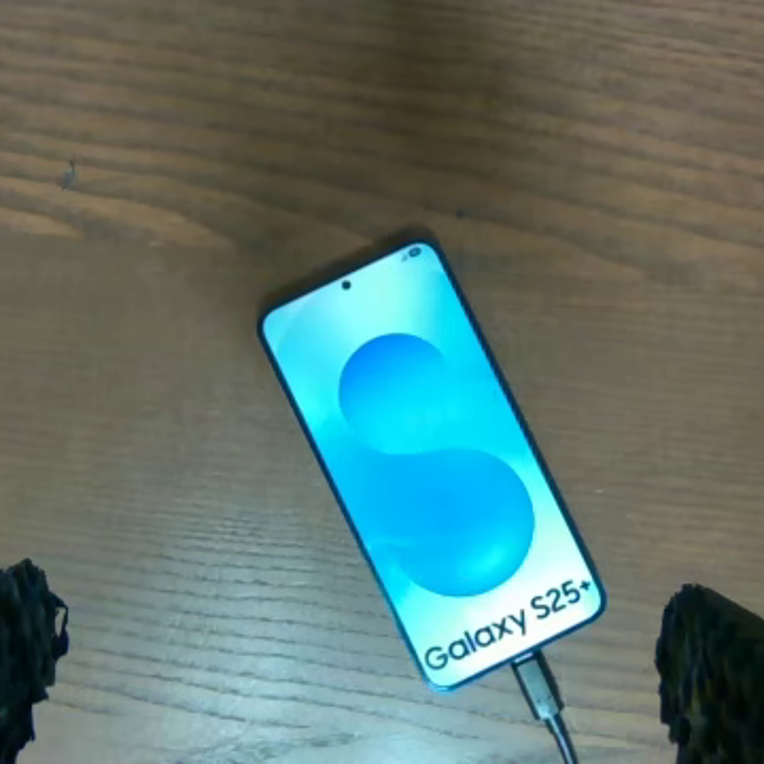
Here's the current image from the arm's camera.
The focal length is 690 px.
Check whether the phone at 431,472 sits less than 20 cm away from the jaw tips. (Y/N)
Y.
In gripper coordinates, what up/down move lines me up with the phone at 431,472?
7.1 cm down.
